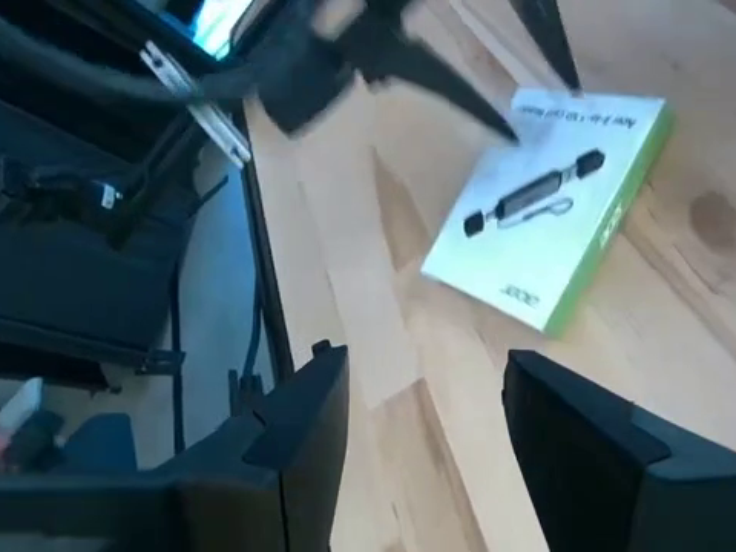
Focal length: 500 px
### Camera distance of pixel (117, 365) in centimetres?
221.6cm

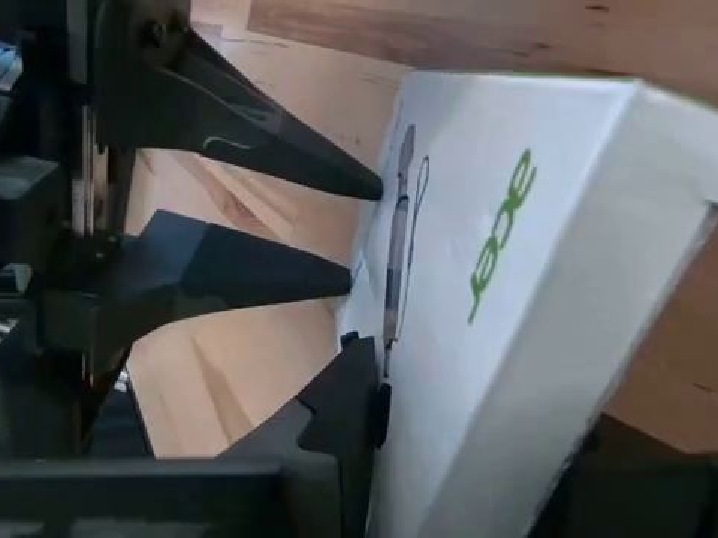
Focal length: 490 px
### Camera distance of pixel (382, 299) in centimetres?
11.1cm

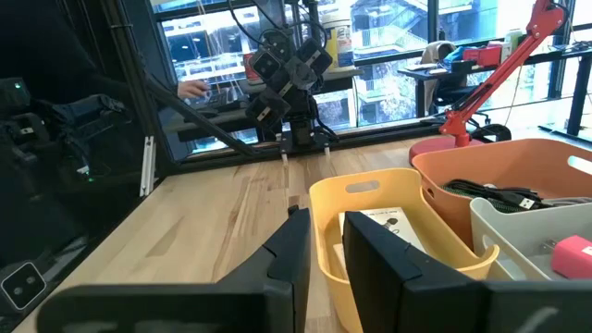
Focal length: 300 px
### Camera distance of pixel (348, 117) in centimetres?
342.3cm

